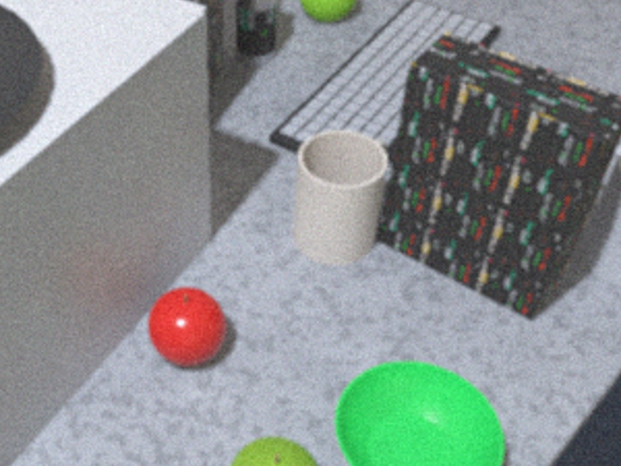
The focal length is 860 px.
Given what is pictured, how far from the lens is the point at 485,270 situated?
823mm

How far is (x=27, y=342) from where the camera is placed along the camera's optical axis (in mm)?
629

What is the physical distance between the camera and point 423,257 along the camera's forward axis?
86.2 centimetres

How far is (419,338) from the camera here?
0.804 m

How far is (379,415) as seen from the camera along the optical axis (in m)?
0.734

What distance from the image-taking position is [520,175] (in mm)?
737

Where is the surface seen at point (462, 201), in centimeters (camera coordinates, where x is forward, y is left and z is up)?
(79.1, -13.4, 2.8)

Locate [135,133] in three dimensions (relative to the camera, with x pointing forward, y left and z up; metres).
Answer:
(0.656, 0.136, 0.077)

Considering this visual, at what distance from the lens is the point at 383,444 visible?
71.8cm

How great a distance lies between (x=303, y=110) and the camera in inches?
39.60

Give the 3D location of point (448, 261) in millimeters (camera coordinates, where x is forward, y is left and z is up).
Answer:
(845, -130, -28)

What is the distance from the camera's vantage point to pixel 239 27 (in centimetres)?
106.3
